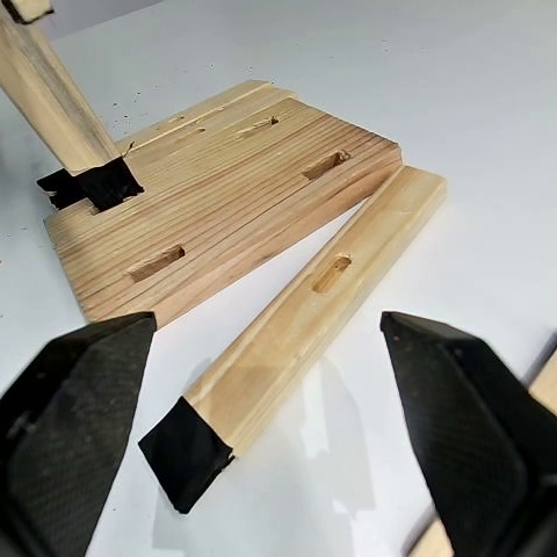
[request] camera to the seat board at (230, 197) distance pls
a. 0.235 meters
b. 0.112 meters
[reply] a. 0.235 meters
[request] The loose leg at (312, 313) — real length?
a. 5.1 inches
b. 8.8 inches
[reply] b. 8.8 inches
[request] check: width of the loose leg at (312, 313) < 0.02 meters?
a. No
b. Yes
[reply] a. No
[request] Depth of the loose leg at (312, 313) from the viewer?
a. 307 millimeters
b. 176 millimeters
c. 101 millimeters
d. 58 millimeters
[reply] b. 176 millimeters
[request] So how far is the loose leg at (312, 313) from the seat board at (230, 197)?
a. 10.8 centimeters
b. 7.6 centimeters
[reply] a. 10.8 centimeters
